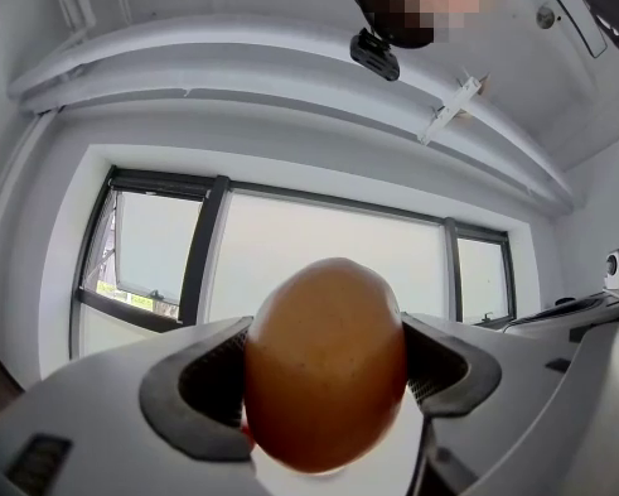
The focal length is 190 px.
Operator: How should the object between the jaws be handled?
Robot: Gently, without squeezing hard
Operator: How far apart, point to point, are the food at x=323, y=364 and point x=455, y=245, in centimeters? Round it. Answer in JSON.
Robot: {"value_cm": 156}
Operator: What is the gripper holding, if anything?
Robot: A brown egg-shaped object
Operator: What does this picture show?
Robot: A fisheye view from a gripper shows a smooth brown egg-shaped object between its two dark jaws, with a dark-framed window and white ceiling pipes behind it.
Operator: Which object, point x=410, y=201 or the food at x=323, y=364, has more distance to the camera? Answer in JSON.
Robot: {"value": "point x=410, y=201"}
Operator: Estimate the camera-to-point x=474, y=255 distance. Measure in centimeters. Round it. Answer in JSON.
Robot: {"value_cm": 127}
